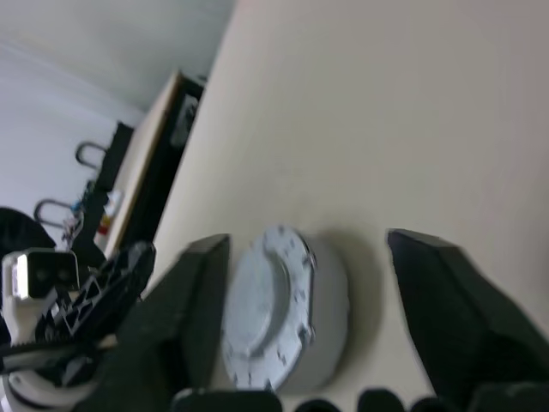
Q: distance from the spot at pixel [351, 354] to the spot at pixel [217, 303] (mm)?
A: approx 115mm
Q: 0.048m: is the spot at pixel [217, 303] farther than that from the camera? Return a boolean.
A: True
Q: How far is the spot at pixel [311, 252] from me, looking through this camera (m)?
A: Roughly 0.173m.
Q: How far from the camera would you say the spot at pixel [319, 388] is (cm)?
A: 17.9cm or so.
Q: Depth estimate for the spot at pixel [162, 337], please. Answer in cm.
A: 6.2cm, roughly.
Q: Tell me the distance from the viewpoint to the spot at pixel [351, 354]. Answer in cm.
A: Roughly 17.0cm.
